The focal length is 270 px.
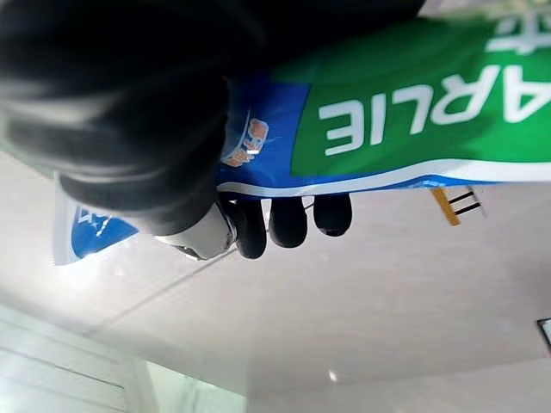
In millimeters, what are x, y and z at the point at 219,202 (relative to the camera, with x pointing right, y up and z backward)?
(-15, 6, -94)

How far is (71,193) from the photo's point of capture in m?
0.062

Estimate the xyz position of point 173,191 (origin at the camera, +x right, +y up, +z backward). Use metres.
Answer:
(-0.021, 0.007, -0.064)

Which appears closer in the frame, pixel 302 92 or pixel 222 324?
pixel 302 92

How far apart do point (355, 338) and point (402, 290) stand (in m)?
0.331

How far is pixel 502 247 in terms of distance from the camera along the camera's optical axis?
2.112 feet

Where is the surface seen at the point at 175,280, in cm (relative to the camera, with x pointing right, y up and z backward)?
(-28.4, -19.7, -89.1)

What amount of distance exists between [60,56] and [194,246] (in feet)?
0.196

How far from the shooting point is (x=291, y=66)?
2.93 inches

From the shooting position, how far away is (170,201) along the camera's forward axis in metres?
0.065

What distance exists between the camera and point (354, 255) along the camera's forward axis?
73.4cm

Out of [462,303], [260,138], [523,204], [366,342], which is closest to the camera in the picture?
[260,138]

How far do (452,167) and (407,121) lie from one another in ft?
0.076

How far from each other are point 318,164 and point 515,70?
0.178ft

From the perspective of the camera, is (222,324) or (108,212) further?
(222,324)

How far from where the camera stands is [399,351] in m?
1.055

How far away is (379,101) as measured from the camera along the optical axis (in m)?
0.076

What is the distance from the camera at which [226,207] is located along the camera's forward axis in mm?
109

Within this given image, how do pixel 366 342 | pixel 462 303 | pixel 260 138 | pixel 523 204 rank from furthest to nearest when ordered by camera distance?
pixel 366 342 > pixel 462 303 > pixel 523 204 > pixel 260 138

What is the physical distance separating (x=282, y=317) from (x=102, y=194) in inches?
39.48

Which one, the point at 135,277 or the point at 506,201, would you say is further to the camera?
the point at 135,277

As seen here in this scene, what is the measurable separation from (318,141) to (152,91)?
0.051 m

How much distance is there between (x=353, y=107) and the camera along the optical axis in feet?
0.252
